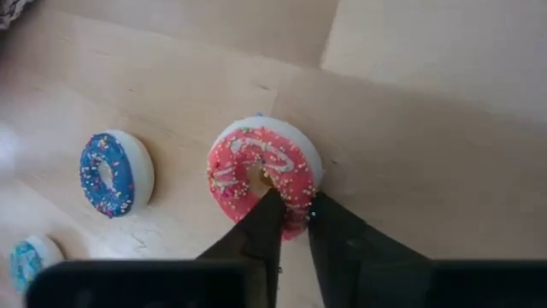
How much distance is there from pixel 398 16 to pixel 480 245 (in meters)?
0.078

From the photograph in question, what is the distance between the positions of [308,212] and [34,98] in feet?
0.773

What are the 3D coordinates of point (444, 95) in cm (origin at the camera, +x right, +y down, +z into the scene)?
(5.4, -1.8, 8.6)

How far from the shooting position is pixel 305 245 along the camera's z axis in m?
0.115

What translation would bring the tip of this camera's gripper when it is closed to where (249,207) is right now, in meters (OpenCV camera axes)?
(-0.020, 0.003, 0.000)

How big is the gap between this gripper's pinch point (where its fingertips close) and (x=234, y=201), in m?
0.025

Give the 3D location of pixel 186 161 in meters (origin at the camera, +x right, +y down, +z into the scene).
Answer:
(-0.044, 0.004, 0.142)

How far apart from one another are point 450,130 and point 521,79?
0.022 m

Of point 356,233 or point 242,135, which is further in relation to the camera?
point 242,135

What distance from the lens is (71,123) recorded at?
0.191 m

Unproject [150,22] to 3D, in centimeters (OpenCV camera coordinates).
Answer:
(-6.4, -6.9, 14.4)

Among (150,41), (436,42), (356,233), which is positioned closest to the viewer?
(356,233)

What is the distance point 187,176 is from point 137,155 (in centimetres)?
3.0

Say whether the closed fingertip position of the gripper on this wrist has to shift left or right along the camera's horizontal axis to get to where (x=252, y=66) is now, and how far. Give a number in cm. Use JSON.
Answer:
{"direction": "left", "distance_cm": 1.9}

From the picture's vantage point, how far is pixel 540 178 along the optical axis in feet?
0.255

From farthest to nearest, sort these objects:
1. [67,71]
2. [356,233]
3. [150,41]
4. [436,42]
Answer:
[67,71] > [150,41] > [436,42] > [356,233]

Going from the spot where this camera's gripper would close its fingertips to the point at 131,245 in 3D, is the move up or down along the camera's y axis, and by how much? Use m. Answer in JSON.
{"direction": "down", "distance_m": 0.039}

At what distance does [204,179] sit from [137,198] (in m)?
0.040

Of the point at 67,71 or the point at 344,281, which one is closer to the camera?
the point at 344,281

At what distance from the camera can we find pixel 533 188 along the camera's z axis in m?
0.079

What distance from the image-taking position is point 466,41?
0.270 feet

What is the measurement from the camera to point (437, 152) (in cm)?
8.9

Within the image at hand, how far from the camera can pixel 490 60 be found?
0.263 feet

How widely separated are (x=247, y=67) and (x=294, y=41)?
2.3 centimetres

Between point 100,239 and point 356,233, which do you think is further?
point 100,239

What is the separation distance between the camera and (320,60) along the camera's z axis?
0.104 meters

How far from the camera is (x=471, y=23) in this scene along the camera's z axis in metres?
0.081
